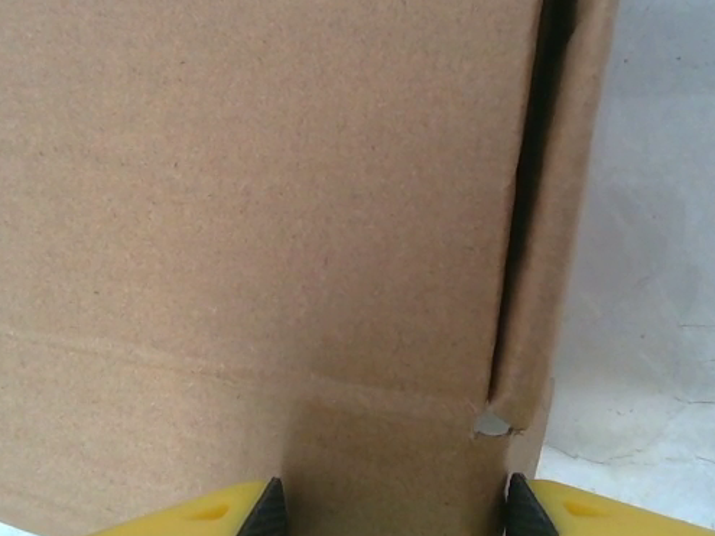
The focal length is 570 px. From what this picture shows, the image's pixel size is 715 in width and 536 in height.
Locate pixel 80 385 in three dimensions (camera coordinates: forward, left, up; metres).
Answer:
(0.126, 0.061, -0.026)

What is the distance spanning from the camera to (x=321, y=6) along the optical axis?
0.091 m

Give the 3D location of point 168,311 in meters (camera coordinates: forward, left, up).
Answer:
(0.111, 0.036, -0.008)

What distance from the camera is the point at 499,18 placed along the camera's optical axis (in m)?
0.078

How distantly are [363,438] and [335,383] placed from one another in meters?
0.010

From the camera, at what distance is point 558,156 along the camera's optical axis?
8.2 centimetres

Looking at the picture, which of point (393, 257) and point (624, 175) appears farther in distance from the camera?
point (624, 175)

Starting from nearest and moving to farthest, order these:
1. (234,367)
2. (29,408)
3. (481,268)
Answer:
(481,268) < (234,367) < (29,408)

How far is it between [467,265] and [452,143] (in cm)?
1.8

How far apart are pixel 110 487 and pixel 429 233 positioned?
94 millimetres

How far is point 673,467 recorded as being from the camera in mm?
114

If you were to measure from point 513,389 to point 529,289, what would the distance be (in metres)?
0.015

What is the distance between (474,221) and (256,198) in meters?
0.038

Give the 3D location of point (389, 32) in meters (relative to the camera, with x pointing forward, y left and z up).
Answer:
(0.086, -0.005, 0.035)

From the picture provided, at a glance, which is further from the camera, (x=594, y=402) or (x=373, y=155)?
(x=594, y=402)

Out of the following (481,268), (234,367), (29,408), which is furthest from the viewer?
(29,408)

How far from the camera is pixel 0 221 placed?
132mm

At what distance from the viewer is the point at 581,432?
0.121m

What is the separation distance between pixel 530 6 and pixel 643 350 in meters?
0.075

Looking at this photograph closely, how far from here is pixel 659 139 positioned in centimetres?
11.3

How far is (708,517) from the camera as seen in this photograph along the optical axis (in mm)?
112

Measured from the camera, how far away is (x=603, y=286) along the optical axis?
0.118m

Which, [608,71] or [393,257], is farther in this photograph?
[608,71]
